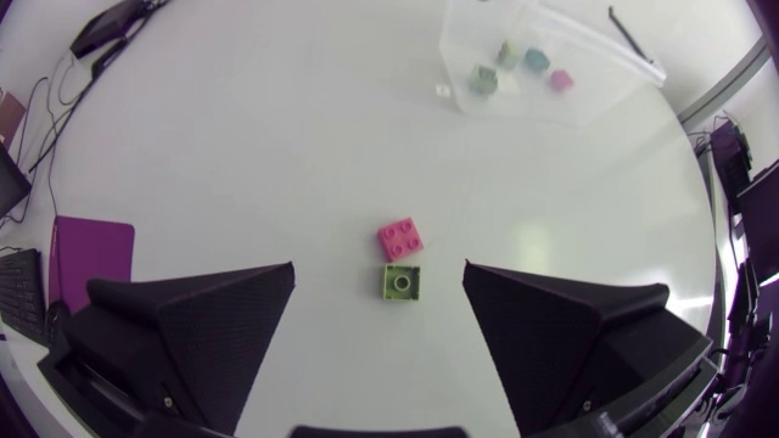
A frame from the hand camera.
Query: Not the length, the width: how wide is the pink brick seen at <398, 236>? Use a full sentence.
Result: From the image, the width of the pink brick seen at <398, 236> is estimated at 3.3 cm.
